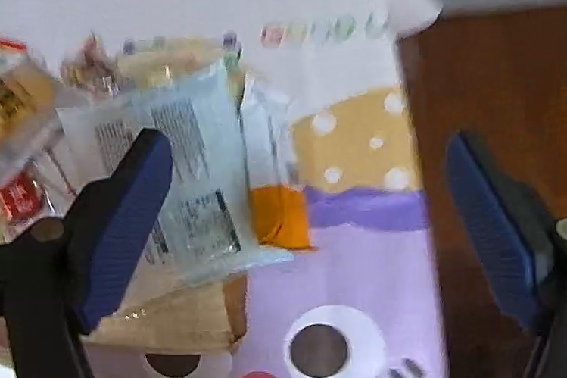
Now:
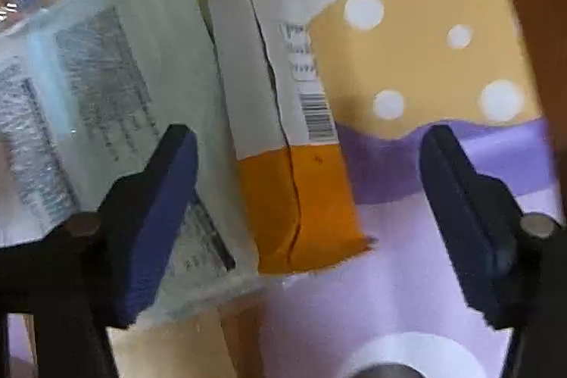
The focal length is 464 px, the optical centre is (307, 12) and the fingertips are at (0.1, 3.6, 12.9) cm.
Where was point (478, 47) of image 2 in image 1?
[386, 149]
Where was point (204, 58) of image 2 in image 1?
[237, 135]
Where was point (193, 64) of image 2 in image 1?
[231, 137]
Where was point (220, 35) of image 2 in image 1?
[246, 124]
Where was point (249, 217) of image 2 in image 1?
[252, 222]
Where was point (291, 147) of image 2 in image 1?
[280, 186]
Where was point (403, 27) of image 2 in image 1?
[345, 134]
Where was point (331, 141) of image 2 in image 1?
[300, 188]
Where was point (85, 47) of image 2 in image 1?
[170, 119]
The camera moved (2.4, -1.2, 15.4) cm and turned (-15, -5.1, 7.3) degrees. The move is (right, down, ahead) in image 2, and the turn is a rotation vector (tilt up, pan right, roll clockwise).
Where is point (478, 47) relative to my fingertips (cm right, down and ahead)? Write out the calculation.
Same point in image 1: (386, 149)
Lens distortion: small
Corrected for the turn = (386, 149) rotated by (15, 5.1, -7.3) degrees = (434, 12)
Disparity in x = 434 − 478 = -44 px
Pixels from centre = 434 − 307 = 127 px
Depth = (focal length × move right − pixels from centre × move ahead) ÷ disparity = (464 × 2.4 − 127 × 15.4) ÷ (-44) = (1113.6 − 1955.8) ÷ (-44) = -842.2 ÷ (-44) = 19.1 cm
Right of the camera ≈ 7.4 cm
Down from the camera ≈ 1.5 cm
Offset = (right, down, depth) − fingertips = (7.4, 1.5, 19.1) − (0.1, 3.6, 12.9) = (7.3, -2.1, 6.2) cm
Between the fingers? no
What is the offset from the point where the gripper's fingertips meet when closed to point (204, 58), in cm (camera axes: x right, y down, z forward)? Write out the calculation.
Same point in image 1: (237, 135)
Lens distortion: small
Corrected for the turn = (237, 135) rotated by (15, 5.1, -7.3) degrees = (289, 15)
Disparity in x = 289 − 204 = 85 px
Pixels from centre = 289 − 307 = -18 px
Depth = (focal length × move right − pixels from centre × move ahead) ÷ disparity = (464 × 2.4 − (-18) × 15.4) ÷ 85 = (1113.6 − (-277.2)) ÷ 85 = 1390.8 ÷ 85 = 16.4 cm
Right of the camera = (x − centre x) × depth ÷ focal length = (204 − 307) × 16.4 ÷ 464 = -3.6 cm
Down from the camera = (y − centre y) × depth ÷ focal length = (58 − 12) × 16.4 ÷ 464 = 1.6 cm
Offset = (right, down, depth) − fingertips = (-3.6, 1.6, 16.4) − (0.1, 3.6, 12.9) = (-3.7, -2.0, 3.5) cm
Between the fingers? no
